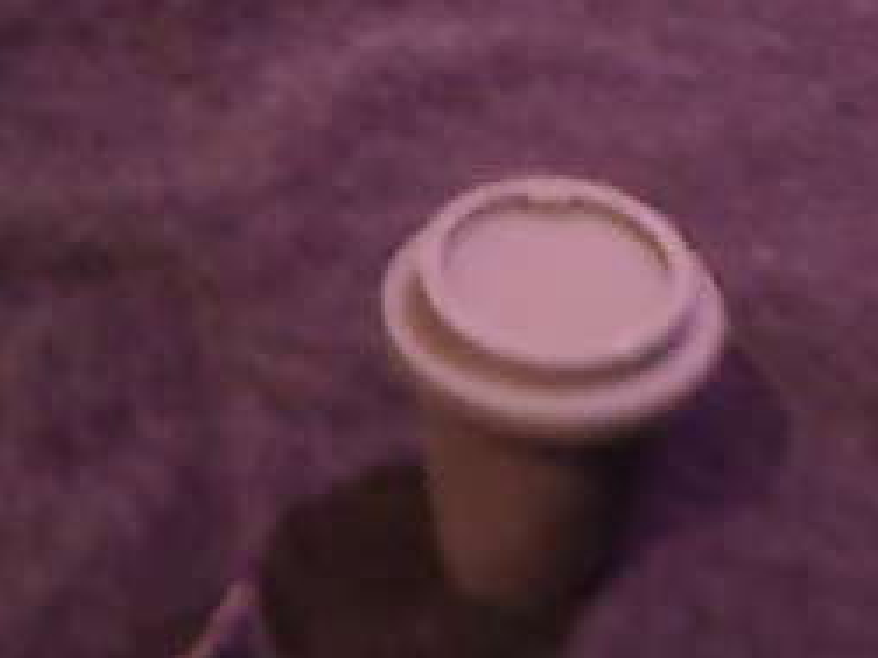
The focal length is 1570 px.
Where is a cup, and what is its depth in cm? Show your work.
Pixel: (550, 313)
Edge pixels: (520, 180), (611, 550)
Apparent size = sqrt((611 - 520)**2 + (550 - 180)**2) = 381 px
Actual size ~ 4.3 cm
Depth = focal length * actual size / apparent size = 1570 * 4.3 / 381 = 17.7 cm
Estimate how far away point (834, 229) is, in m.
0.236
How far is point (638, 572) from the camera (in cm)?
18.2
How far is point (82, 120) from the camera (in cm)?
24.5
